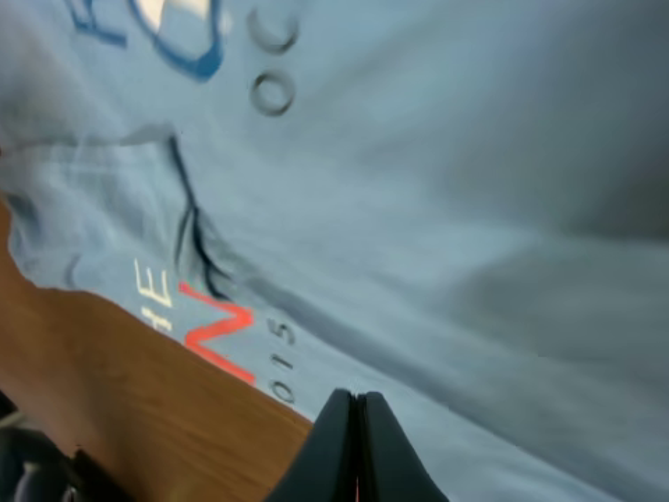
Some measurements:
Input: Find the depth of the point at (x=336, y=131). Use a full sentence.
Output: Looking through the camera, the point at (x=336, y=131) is about 5.7 in away.
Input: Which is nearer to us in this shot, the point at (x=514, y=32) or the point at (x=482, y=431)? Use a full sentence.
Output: Between the point at (x=482, y=431) and the point at (x=514, y=32), the nearer to the camera turns out to be the point at (x=514, y=32).
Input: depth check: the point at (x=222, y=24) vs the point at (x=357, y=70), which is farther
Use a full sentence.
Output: Of the two, the point at (x=222, y=24) and the point at (x=357, y=70), the farther is the point at (x=222, y=24).
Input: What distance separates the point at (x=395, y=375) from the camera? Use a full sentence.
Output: The distance from the camera to the point at (x=395, y=375) is 6.9 in.
